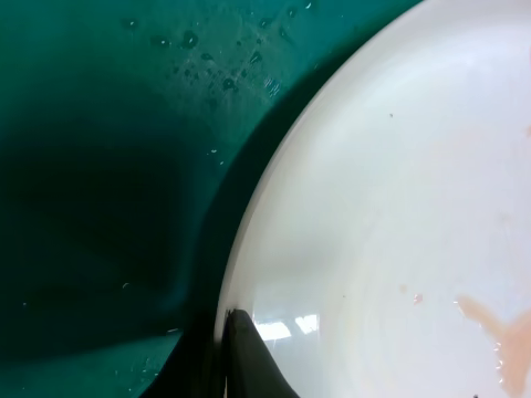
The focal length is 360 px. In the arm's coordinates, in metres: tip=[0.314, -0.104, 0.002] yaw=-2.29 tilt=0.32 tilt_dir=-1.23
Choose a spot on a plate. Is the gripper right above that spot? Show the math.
Plate: at (397, 278)
Spot straight below the gripper: (213, 314)
Offset right in the picture ≈ 0.056 m
Offset up in the picture ≈ 0.008 m
Picture right, in the arm's axes = (cos(yaw), sin(yaw)) = (cos(-2.29), sin(-2.29)) = (-0.659, -0.752)
Picture up, in the arm's axes = (-sin(yaw), cos(yaw)) = (0.752, -0.659)
Move = offset right · picture right + offset up · picture up = 0.056 · (-0.659, -0.752) + 0.008 · (0.752, -0.659) = (-0.031, -0.047) m
New position = tip + move = (0.314, -0.104) + (-0.031, -0.047) = (0.283, -0.151) m
Distance to move = √((-0.031)² + (-0.047)²) = 0.056 m
Lined up (within 0.02 m)? 0.056 ≥ 0.02, so no
